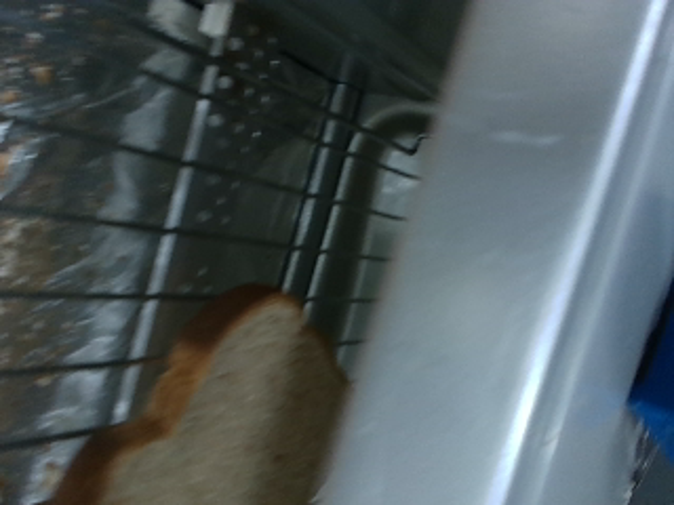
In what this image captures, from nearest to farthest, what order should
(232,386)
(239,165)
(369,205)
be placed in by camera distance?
(232,386)
(239,165)
(369,205)

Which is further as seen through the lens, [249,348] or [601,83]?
[249,348]

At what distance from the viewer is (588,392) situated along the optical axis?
0.328 feet

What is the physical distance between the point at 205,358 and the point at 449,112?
4.57 inches

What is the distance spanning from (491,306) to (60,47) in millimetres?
174

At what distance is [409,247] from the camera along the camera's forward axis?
86 mm

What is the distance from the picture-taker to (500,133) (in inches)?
3.31

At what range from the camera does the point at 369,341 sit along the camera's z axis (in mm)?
88

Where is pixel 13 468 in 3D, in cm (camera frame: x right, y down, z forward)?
(-11.8, 7.7, 22.9)

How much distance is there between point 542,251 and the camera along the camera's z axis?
0.082 meters

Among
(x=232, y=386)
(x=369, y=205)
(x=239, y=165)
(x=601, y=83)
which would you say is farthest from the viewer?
(x=369, y=205)

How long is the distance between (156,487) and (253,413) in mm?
36

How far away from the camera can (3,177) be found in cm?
19.8

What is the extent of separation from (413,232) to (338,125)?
232 millimetres

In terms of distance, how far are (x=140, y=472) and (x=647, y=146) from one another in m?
0.142

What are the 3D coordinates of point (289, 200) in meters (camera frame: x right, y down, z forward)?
(-0.027, -0.023, 0.305)

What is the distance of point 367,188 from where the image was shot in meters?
0.325

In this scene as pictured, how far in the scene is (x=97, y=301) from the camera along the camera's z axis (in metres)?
0.238

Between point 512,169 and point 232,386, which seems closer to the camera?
point 512,169

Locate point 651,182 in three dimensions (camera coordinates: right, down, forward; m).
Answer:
(0.045, -0.010, 0.095)

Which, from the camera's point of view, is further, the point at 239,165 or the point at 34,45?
the point at 239,165

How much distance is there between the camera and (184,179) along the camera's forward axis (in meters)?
0.251

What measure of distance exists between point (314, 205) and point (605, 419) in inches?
8.29
